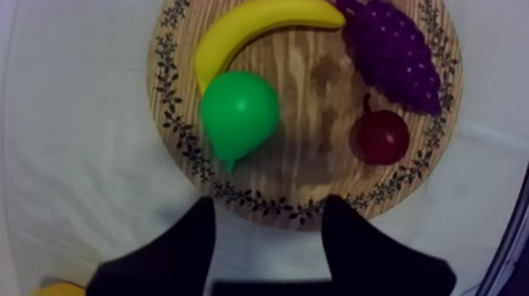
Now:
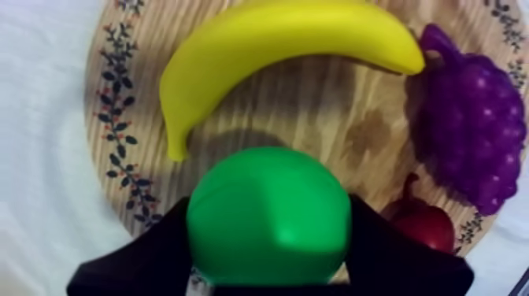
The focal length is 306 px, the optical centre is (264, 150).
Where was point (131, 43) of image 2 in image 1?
[173, 44]
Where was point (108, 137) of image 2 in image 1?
[163, 101]
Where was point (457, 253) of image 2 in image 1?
[431, 156]
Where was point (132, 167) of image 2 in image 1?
[179, 117]
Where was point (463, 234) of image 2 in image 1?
[428, 139]
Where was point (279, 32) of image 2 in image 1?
[249, 18]
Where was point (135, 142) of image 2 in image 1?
[180, 101]
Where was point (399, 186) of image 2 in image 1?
[360, 106]
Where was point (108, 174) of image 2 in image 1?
[164, 125]
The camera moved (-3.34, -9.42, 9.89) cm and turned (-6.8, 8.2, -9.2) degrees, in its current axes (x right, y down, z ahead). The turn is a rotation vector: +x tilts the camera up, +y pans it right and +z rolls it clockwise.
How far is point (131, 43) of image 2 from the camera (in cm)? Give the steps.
Same point in image 1: (173, 44)
Lens distortion: too large to triangulate
Estimated depth ≈ 15.5 cm
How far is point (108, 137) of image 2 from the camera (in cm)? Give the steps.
Same point in image 1: (163, 101)
Lens distortion: too large to triangulate
Estimated depth ≈ 17.0 cm
